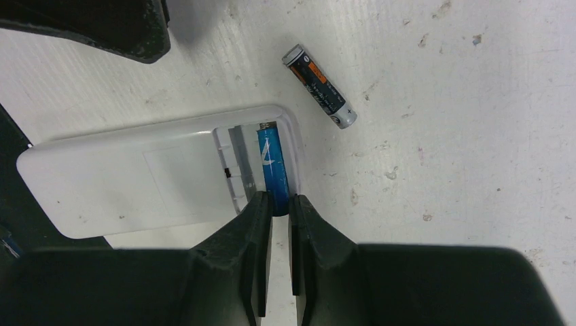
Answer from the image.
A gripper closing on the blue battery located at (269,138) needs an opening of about 1 cm.
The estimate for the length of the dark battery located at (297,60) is 4 cm.
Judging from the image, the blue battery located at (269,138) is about 4 cm long.
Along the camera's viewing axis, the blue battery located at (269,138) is 13 cm out.
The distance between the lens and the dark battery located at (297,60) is 12 cm.
